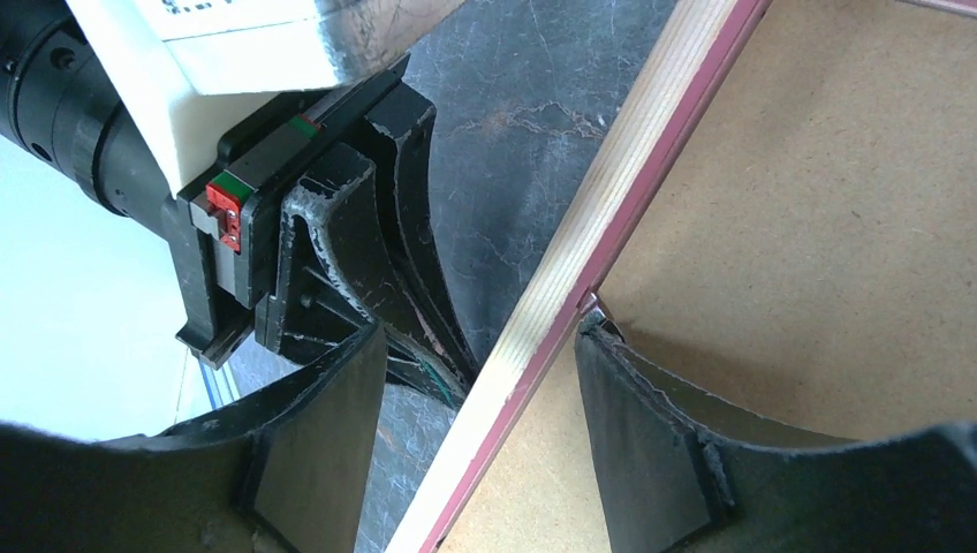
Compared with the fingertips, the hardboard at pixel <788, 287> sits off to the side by 0.075m to the right.
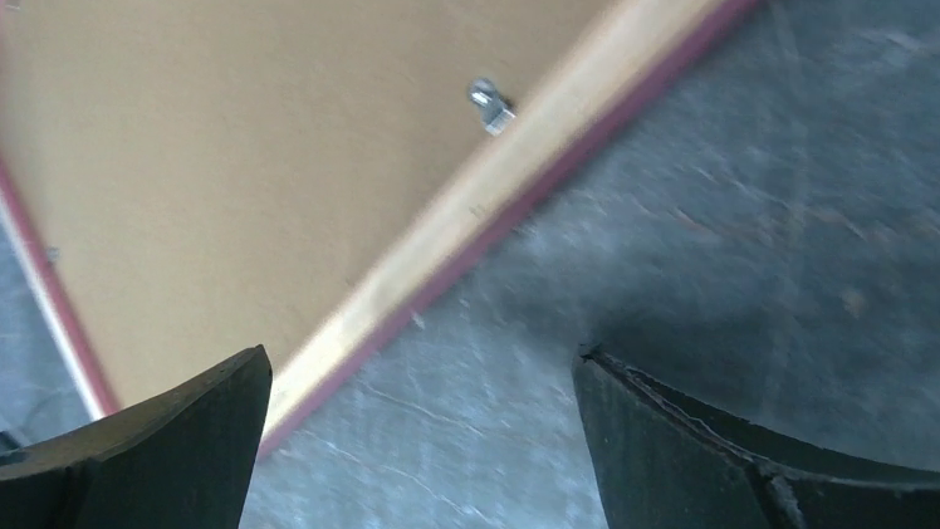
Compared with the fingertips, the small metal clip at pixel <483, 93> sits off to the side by 0.018m to the right.
